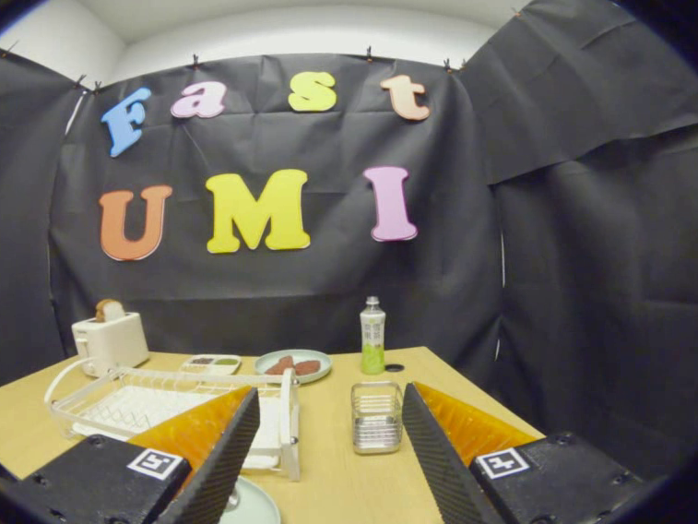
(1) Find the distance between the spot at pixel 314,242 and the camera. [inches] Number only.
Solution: 37.4
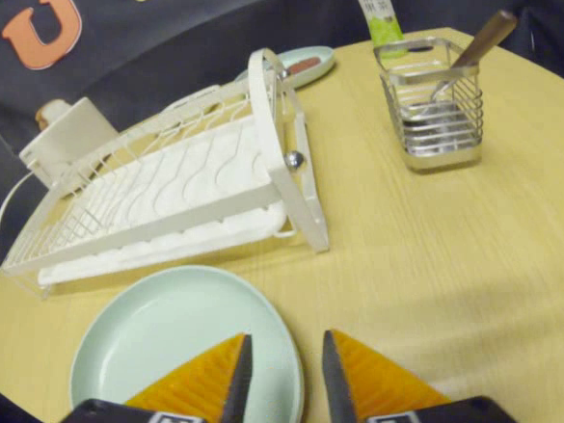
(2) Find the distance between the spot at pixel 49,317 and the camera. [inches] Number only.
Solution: 11.3
